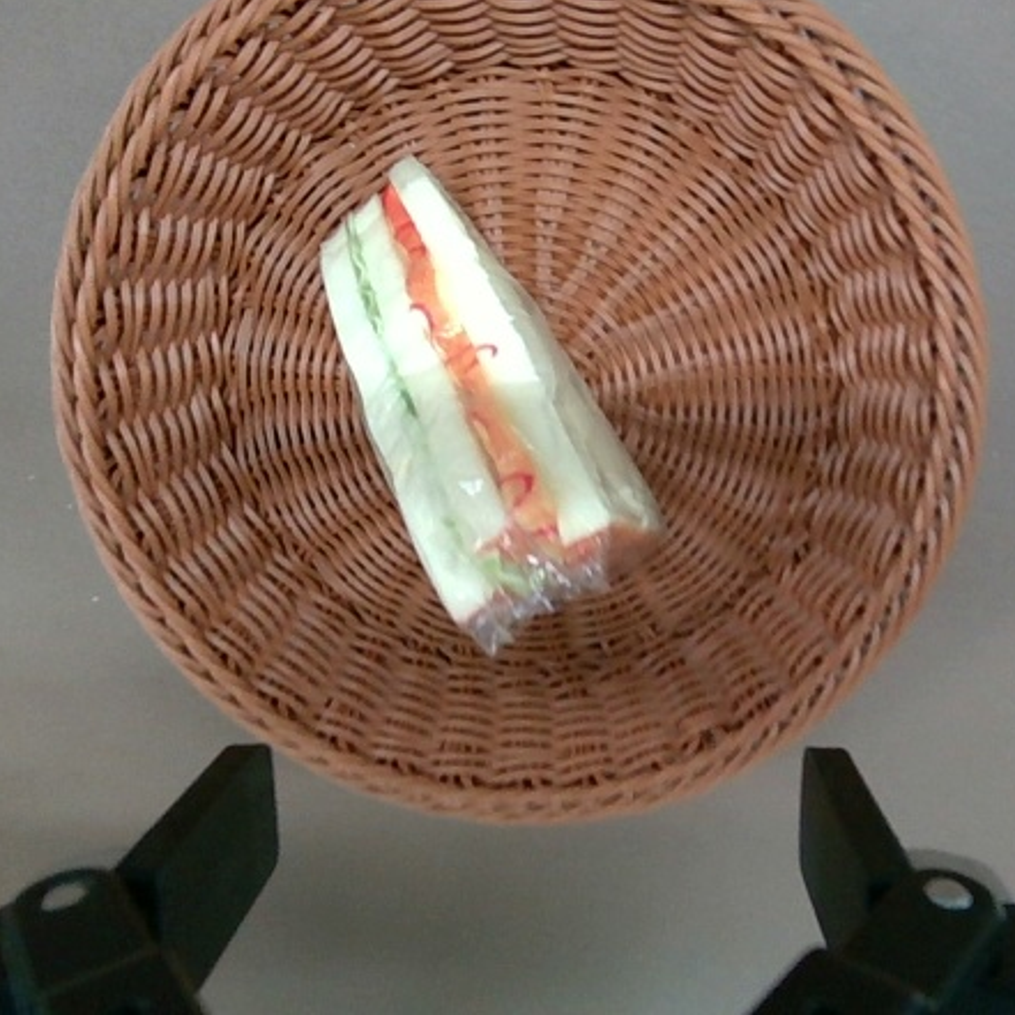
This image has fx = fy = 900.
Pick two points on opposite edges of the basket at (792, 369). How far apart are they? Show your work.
Real size ≈ 28.9 cm
Edge pixels: (51, 367), (986, 367)
Size in pixels = 986 - 51 = 935 px
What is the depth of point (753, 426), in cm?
32.0
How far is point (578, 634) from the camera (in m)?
0.341
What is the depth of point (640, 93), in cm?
29.6
